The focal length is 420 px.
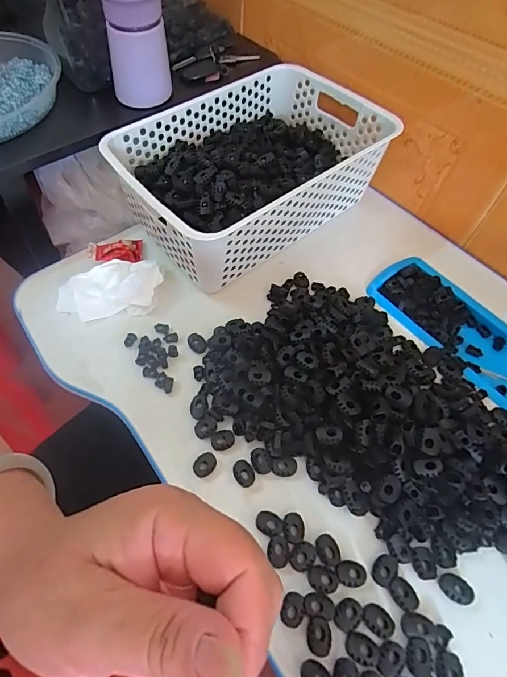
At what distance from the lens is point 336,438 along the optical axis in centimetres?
36.9

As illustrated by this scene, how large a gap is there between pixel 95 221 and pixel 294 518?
43.3 centimetres

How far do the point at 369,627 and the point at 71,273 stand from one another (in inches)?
17.02

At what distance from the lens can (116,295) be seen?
0.449 metres

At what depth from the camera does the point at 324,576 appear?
346mm

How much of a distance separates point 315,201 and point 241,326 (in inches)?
6.65

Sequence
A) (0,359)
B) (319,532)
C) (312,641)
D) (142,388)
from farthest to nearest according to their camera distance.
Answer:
(0,359) > (142,388) > (319,532) > (312,641)

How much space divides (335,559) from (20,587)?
25.9cm

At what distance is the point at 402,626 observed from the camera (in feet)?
1.112

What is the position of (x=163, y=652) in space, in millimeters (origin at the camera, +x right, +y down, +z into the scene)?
(-28, 93, 134)

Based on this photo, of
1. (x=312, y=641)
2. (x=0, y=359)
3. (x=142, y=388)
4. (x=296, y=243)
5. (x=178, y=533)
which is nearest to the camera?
(x=178, y=533)

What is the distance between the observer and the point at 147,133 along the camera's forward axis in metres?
0.469

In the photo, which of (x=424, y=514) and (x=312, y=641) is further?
(x=424, y=514)

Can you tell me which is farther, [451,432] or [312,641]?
[451,432]

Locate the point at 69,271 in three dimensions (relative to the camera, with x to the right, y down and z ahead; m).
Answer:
(-0.223, -0.082, 0.472)

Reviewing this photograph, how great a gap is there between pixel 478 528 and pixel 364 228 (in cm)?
34.7

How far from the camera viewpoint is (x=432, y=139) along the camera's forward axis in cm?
49.7

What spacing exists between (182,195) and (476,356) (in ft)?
1.198

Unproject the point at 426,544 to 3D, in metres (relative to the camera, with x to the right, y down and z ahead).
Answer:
(0.133, 0.159, 0.364)

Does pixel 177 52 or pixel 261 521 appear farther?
pixel 177 52

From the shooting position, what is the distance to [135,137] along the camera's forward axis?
1.519 ft

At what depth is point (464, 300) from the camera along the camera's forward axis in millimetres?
505

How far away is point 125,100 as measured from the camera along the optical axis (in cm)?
49.5
